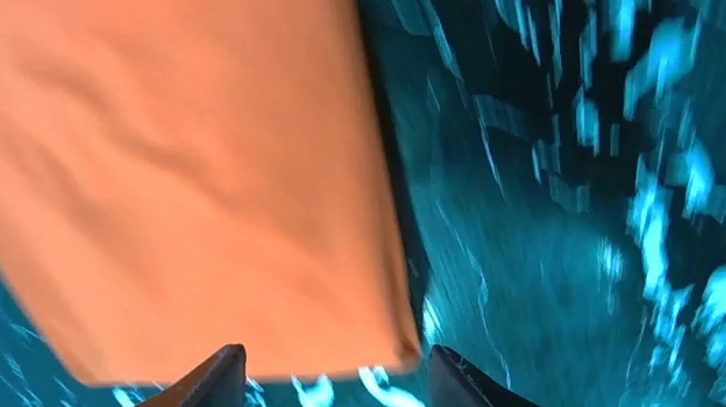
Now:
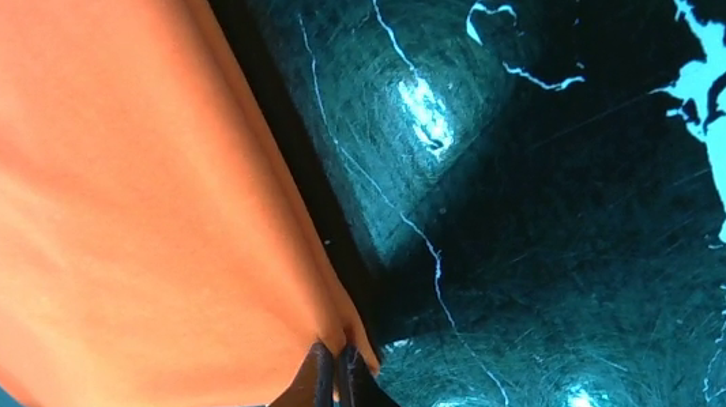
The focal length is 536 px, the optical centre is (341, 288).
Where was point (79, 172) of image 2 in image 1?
[238, 192]
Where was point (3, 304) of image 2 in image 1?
[109, 283]
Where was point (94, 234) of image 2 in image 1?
[231, 237]
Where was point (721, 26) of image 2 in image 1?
[658, 175]
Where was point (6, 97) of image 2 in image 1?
[196, 134]
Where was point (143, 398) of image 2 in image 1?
hidden
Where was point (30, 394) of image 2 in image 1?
[91, 363]
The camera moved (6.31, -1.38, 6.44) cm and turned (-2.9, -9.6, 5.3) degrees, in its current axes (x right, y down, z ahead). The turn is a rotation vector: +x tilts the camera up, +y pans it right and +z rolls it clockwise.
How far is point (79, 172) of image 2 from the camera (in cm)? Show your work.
Match in image 1: (238, 192)
Lens distortion: small
With the camera's turn undone = (238, 192) rotated by (2.9, 9.6, -5.3) degrees = (319, 172)
Parallax in x = 319 - 79 = 240 px
Pixels from centre = 319 - 341 = -22 px
Depth = (focal length × move right - pixels from centre × move ahead) / parallax = (536 × 6.31 - (-22) × 6.44) / 240 = (3382.16 - (-141.68)) / 240 = 3523.84 / 240 = 14.7 cm
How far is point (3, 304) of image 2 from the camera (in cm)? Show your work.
Match in image 1: (109, 283)
Lens distortion: small
With the camera's turn undone = (109, 283) rotated by (2.9, 9.6, -5.3) degrees = (208, 273)
Parallax in x = 208 - 3 = 205 px
Pixels from centre = 208 - 341 = -133 px
Depth = (focal length × move right - pixels from centre × move ahead) / parallax = (536 × 6.31 - (-133) × 6.44) / 205 = (3382.16 - (-856.52)) / 205 = 4238.68 / 205 = 20.7 cm
